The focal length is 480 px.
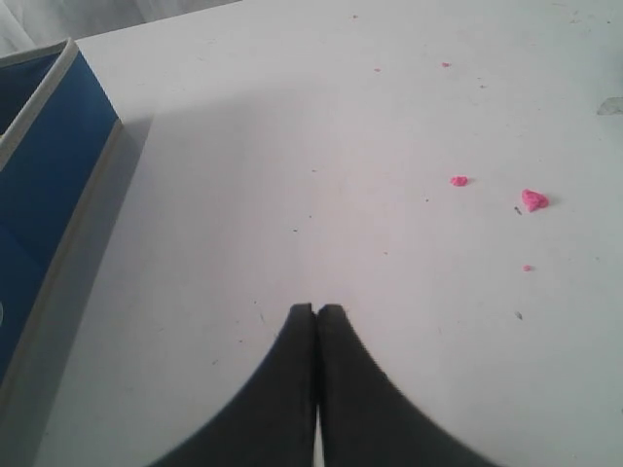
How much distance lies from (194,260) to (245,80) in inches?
9.59

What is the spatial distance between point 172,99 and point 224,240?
0.231 metres

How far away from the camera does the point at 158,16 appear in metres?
0.730

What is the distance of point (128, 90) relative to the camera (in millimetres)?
517

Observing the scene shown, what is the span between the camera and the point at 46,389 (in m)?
0.250

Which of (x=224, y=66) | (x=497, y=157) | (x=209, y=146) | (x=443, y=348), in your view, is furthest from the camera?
(x=224, y=66)

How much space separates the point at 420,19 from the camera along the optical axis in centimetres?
50.5

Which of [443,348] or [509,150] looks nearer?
[443,348]

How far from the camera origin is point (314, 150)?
1.199 feet

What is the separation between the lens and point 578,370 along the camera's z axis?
0.205 metres

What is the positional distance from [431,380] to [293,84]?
1.043ft

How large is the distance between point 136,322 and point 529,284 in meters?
0.211

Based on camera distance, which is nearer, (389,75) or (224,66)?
(389,75)

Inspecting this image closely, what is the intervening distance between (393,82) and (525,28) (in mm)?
138

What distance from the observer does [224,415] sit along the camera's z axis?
71 millimetres

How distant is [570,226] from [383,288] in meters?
0.108

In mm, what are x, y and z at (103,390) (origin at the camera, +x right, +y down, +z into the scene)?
(-103, 90, 243)

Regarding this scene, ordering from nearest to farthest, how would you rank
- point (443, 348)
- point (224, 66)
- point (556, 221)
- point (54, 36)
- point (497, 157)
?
point (443, 348) → point (556, 221) → point (497, 157) → point (224, 66) → point (54, 36)

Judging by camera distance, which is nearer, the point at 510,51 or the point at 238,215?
the point at 238,215

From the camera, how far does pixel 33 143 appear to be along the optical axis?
0.314 meters

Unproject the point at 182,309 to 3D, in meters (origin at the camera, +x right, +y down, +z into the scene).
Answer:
(-0.072, 0.055, 0.272)

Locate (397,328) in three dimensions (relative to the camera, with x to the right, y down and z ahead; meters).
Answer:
(0.043, 0.057, 0.236)

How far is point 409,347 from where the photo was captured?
227 mm
